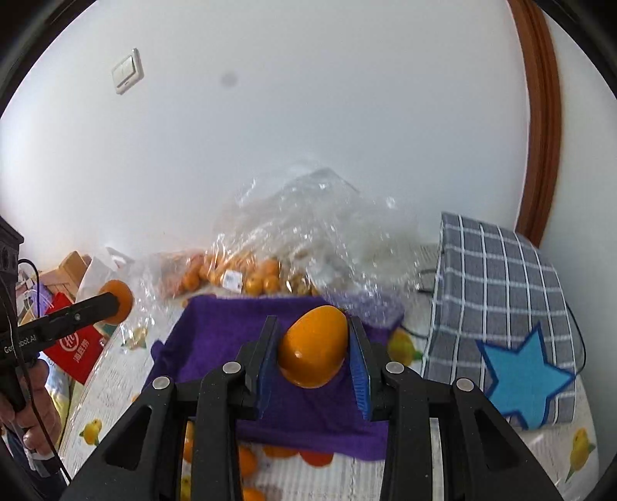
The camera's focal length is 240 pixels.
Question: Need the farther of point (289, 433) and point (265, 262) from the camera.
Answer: point (265, 262)

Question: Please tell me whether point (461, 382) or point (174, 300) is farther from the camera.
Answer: point (174, 300)

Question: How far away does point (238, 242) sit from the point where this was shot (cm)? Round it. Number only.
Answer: 47

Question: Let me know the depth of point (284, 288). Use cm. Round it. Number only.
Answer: 42

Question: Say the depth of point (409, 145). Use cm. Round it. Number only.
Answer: 35

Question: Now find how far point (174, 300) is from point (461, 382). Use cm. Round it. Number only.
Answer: 52

